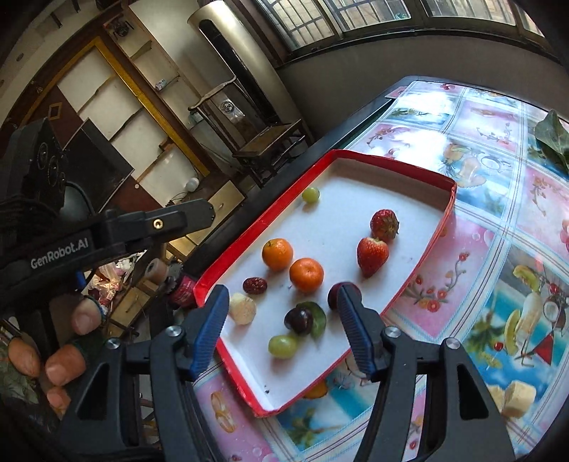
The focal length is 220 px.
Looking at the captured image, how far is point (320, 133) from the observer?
1931mm

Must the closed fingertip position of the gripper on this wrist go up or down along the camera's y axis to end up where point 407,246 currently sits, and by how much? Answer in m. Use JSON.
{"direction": "up", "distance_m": 0.024}

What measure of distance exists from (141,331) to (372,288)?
2.092 metres

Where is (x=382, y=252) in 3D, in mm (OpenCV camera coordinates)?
(89, 16, 180)

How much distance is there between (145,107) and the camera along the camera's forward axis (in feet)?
4.383

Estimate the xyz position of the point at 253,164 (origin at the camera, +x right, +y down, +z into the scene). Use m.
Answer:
(-0.197, -0.475, 1.434)

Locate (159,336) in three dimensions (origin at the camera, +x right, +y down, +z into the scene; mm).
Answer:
(-49, 41, 70)

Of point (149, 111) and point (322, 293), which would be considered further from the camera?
point (149, 111)

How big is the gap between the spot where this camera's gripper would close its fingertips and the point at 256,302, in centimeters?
12.3

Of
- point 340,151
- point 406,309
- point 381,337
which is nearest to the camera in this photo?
point 381,337

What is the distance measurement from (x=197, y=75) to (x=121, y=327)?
237.5 centimetres

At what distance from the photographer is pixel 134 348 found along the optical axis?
66mm

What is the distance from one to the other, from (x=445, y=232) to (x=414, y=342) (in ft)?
0.536

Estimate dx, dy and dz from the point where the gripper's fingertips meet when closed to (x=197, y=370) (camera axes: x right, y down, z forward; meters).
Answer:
(-0.033, 0.016, -0.062)

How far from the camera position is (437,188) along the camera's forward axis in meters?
0.196

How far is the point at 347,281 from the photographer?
20.3 centimetres

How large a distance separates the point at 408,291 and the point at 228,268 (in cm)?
22.6

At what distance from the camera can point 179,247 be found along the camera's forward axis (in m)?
1.610

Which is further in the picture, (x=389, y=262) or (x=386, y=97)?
(x=386, y=97)

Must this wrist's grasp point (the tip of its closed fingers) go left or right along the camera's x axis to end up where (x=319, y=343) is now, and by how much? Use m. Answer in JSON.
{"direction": "right", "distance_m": 0.032}

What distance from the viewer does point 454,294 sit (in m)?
0.139

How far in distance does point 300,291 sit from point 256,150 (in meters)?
1.266

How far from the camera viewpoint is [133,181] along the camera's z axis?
61.65 inches

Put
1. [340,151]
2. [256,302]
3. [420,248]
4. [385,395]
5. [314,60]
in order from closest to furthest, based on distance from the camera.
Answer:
[385,395] → [420,248] → [256,302] → [340,151] → [314,60]

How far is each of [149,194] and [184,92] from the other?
0.957 meters

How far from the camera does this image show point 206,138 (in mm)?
1695

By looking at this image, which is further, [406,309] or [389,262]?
[389,262]
